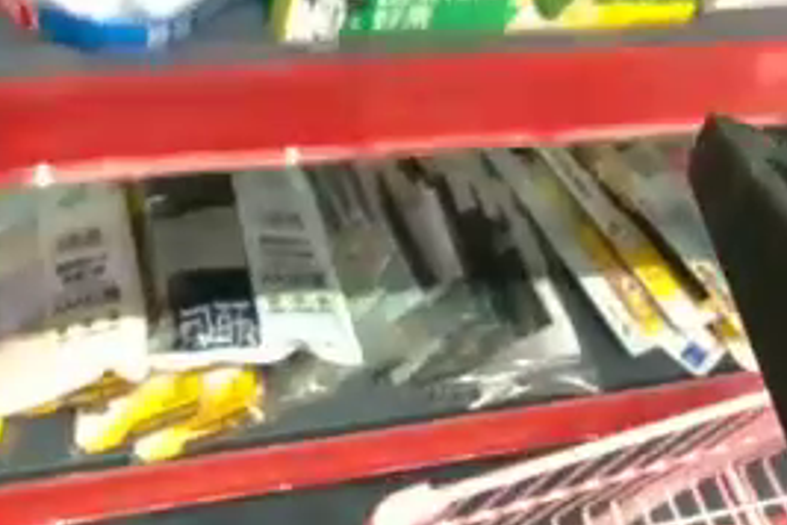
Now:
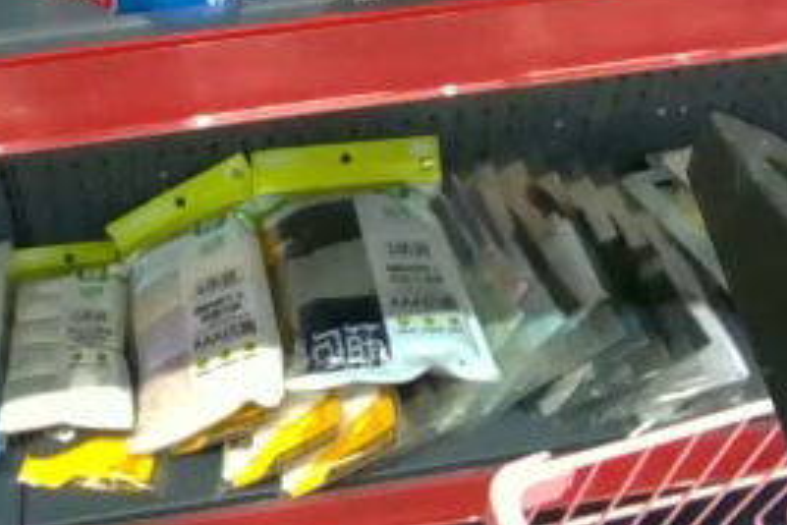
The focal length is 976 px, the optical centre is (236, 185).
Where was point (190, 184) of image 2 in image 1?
hidden
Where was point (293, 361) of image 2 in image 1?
[157, 333]
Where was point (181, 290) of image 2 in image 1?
[39, 243]
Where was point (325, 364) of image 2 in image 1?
[193, 342]
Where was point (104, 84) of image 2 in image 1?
[18, 123]
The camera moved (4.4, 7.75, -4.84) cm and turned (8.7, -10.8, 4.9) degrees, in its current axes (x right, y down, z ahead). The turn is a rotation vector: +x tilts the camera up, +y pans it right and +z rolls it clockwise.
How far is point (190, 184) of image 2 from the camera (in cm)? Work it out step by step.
Match in image 1: hidden, so can't triangulate
Depth ≈ 81.4 cm
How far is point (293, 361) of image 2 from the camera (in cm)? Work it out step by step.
Match in image 1: (157, 333)
Lens distortion: small
With the camera's turn undone = (157, 333) rotated by (-8.7, 10.8, -4.9) degrees = (362, 489)
Shift in y = 489 − 361 = 128 px
Pixels from centre = 489 − 185 = 304 px
Depth = (focal length × move down − pixels from centre × move ahead) / shift = (976 × 7.75 − 304 × (-4.84)) / 128 = (7564 − (-1471.36)) / 128 = 9035.36 / 128 = 70.6 cm
